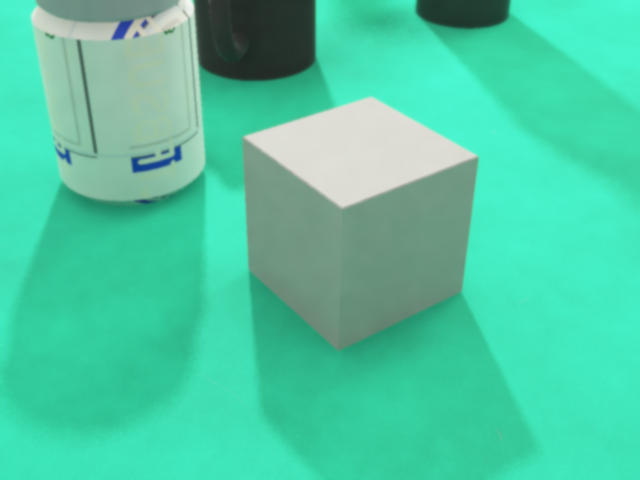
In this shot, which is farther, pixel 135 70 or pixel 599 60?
pixel 599 60

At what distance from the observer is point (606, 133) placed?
0.422 metres

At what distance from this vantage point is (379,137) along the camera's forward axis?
0.295m

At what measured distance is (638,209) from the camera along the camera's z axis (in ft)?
1.195

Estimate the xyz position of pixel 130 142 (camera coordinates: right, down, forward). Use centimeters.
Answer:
(-7.4, -3.8, 34.1)

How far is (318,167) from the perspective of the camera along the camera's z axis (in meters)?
0.277

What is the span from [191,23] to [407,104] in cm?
14.4

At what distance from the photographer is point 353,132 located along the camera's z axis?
29.8cm

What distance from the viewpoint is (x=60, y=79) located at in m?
0.331

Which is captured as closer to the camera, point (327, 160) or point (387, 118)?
point (327, 160)

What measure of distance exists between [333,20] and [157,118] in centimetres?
23.7

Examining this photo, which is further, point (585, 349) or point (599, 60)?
point (599, 60)

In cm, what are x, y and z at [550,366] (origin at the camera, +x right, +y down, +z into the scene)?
(7.5, 4.1, 28.4)

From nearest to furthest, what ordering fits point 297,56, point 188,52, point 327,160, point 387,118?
1. point 327,160
2. point 387,118
3. point 188,52
4. point 297,56

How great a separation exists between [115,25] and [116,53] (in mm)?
10

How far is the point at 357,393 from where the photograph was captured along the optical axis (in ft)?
0.895

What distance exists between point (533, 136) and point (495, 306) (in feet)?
0.450

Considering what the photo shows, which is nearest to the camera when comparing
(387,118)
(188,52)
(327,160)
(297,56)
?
(327,160)

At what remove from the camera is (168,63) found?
1.092 ft

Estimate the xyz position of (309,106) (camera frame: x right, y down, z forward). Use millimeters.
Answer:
(-5, -68, 444)

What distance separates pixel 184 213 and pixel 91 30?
0.270 feet

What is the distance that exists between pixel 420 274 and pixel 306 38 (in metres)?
0.218

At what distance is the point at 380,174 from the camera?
27.4 centimetres
